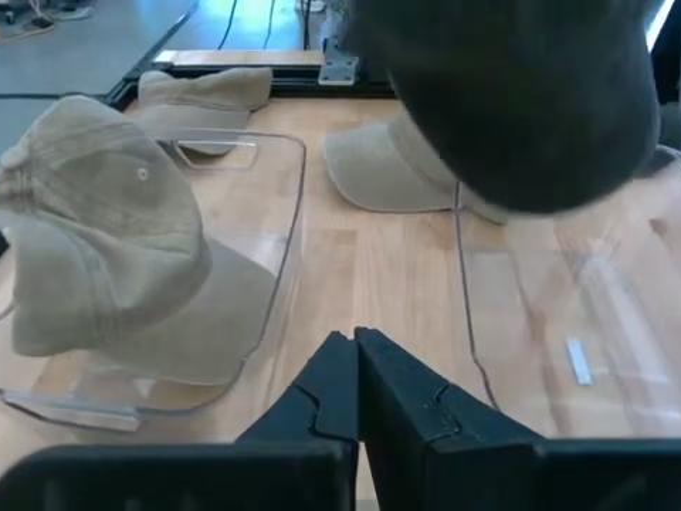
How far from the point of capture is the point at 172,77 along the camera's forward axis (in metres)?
0.67

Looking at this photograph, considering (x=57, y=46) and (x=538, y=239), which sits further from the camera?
(x=57, y=46)

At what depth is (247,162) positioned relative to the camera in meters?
0.55

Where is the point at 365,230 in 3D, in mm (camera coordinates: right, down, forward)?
(24, -25, 461)

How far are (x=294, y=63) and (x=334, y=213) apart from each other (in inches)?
15.21

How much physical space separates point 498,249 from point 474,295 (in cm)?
6.7

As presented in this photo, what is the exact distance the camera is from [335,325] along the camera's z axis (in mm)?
376

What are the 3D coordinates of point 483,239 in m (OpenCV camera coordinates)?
(0.136, -0.016, 0.450)

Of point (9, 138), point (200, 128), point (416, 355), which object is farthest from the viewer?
point (9, 138)

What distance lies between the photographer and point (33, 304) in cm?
22.4

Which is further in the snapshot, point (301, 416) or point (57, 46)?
point (57, 46)

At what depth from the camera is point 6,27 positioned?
3.54 metres

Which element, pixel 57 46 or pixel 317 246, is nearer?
pixel 317 246

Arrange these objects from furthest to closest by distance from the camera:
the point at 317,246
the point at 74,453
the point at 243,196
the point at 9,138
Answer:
the point at 9,138
the point at 243,196
the point at 317,246
the point at 74,453

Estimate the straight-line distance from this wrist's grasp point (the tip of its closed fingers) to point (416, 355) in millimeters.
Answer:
259

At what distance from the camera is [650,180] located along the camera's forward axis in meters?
0.52

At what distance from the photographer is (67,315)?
0.23m

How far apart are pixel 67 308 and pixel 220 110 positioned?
424 mm

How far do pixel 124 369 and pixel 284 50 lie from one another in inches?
24.72

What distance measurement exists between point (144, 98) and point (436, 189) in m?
0.43

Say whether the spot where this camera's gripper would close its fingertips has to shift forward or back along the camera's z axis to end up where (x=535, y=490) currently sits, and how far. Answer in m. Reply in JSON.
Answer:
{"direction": "back", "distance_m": 0.073}

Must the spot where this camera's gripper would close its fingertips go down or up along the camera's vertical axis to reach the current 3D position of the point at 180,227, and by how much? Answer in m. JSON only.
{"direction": "up", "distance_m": 0.039}

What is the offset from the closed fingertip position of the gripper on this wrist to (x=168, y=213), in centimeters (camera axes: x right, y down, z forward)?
(-12.3, -5.0, 20.3)

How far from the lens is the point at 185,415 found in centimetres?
31.6

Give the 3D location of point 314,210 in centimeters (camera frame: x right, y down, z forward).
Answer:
(-2.8, -4.7, 48.4)

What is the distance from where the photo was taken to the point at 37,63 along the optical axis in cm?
300.7

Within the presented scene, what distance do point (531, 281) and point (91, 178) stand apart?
358 millimetres
